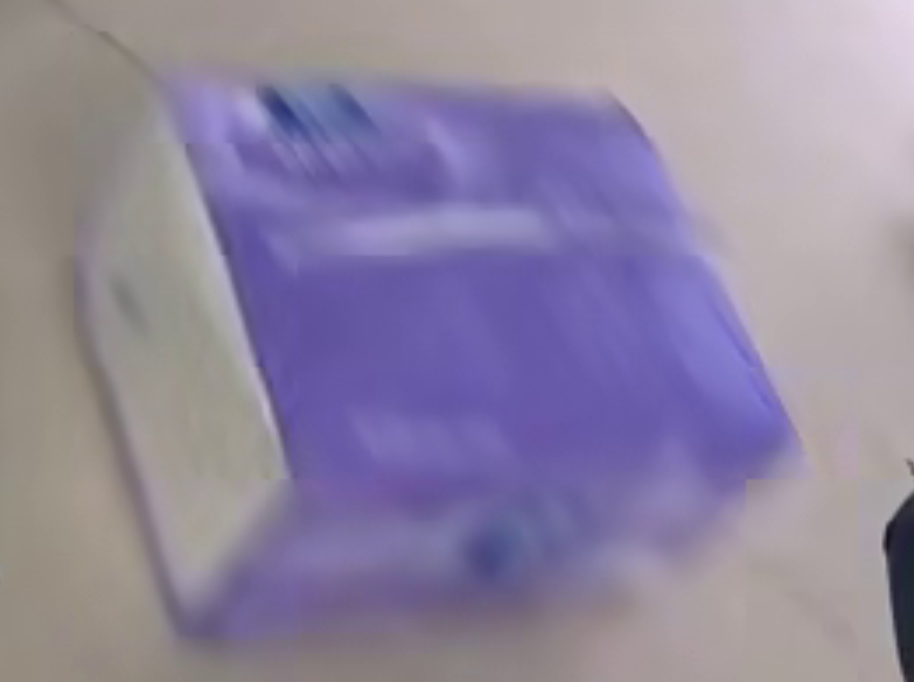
Operator: How broad is the tissue box at <425, 354>?
(A) 0.075 meters
(B) 0.048 meters
(C) 0.183 meters
(D) 0.118 meters
Robot: D
Operator: please estimate depth for the tissue box at <425, 354>
(A) 0.038 meters
(B) 0.125 meters
(C) 0.069 meters
(D) 0.227 meters
Robot: D
